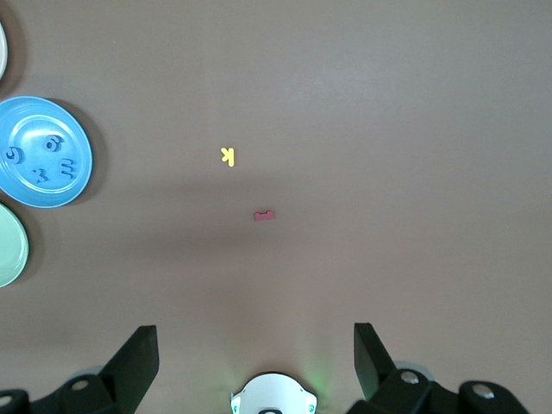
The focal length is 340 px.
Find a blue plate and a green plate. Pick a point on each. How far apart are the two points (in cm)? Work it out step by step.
Blue plate: at (45, 146), depth ≈ 60.6 cm
Green plate: at (14, 243), depth ≈ 64.8 cm
Gap in the image plane ≈ 20.4 cm
Depth gap = 64.8 − 60.6 = 4.2 cm
Straight-line distance = √(gap in the image plane² + depth gap²) = √(20.4² + 4.2²) = 20.8 cm
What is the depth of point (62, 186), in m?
0.622
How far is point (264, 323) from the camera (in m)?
0.696
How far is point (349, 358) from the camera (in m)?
0.714
